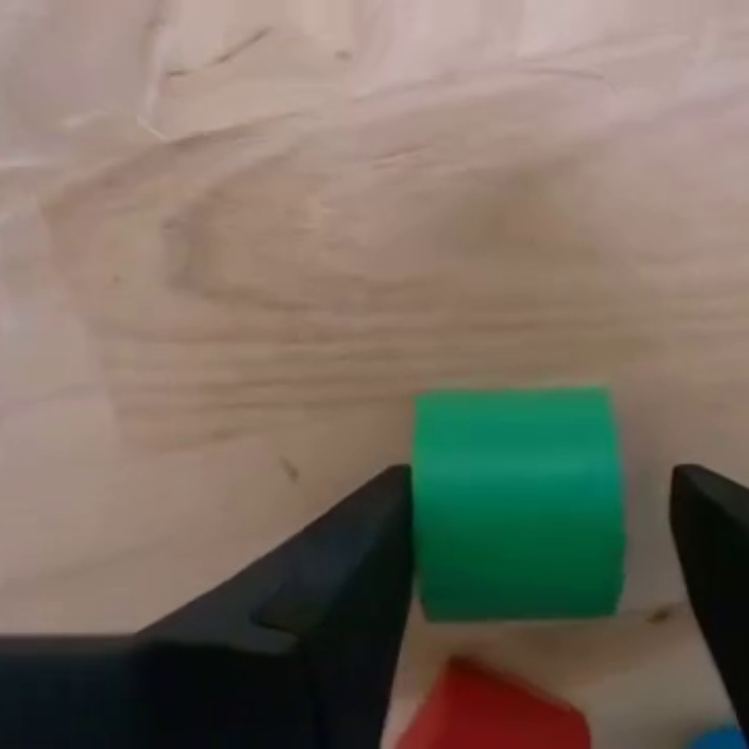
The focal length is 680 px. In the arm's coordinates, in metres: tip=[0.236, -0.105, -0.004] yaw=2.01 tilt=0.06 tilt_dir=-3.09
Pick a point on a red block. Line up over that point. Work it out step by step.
Red block: pixel (492, 716)
Spot straight below the gripper: (537, 498)
Error right in the image ~ -0.007 m
Error up in the image ~ -0.041 m
Image right, in the arm's axes = (cos(yaw), sin(yaw)) = (cos(2.01), sin(2.01)) = (-0.425, 0.905)
Image up, in the arm's axes = (-sin(yaw), cos(yaw)) = (-0.905, -0.425)
Move = error right * image right + error up * image up = -0.007 * (-0.425, 0.905) + (-0.041) * (-0.905, -0.425) = (0.040, 0.011) m
New position = tip + move = (0.236, -0.105) + (0.040, 0.011) = (0.276, -0.094) m
Distance to move = sqrt(0.040**2 + 0.011**2) = 0.041 m
Already lined up (within 0.02 m)? 0.041 >= 0.02, so no
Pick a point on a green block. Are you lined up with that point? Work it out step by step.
Green block: pixel (425, 523)
Spot straight below the gripper: (537, 498)
Error right in the image ~ -0.017 m
Error up in the image ~ 0.004 m
Image right, in the arm's axes = (cos(yaw), sin(yaw)) = (cos(2.01), sin(2.01)) = (-0.425, 0.905)
Image up, in the arm's axes = (-sin(yaw), cos(yaw)) = (-0.905, -0.425)
Move = error right * image right + error up * image up = -0.017 * (-0.425, 0.905) + 0.004 * (-0.905, -0.425) = (0.004, -0.017) m
New position = tip + move = (0.236, -0.105) + (0.004, -0.017) = (0.240, -0.122) m
Distance to move = sqrt(0.004**2 + (-0.017)**2) = 0.017 m
Lined up (within 0.02 m)? 0.017 < 0.02, so yes
